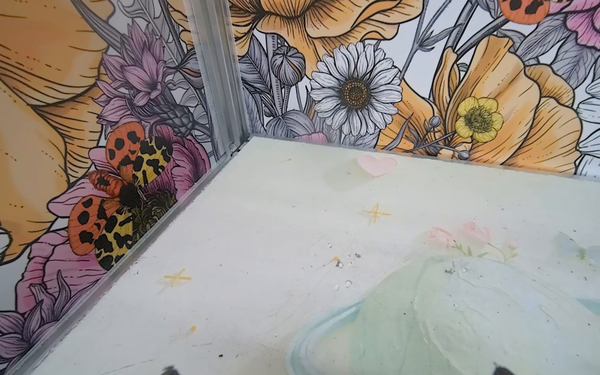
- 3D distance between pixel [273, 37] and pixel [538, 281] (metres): 0.407
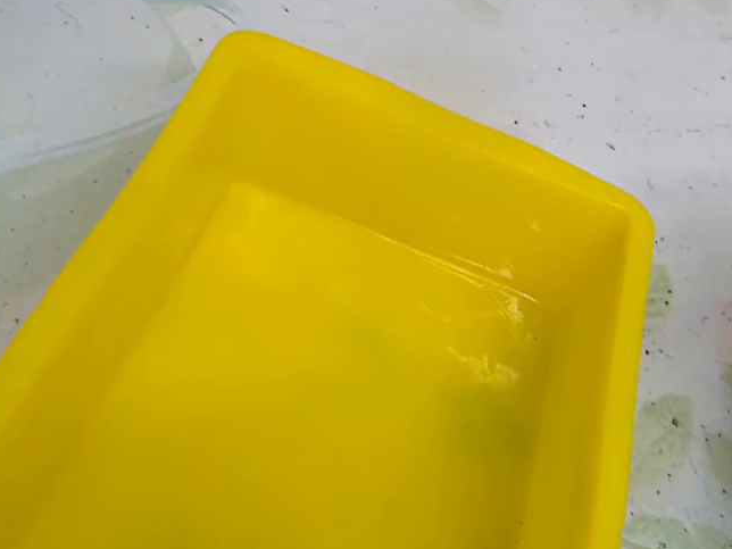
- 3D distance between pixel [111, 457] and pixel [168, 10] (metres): 0.224
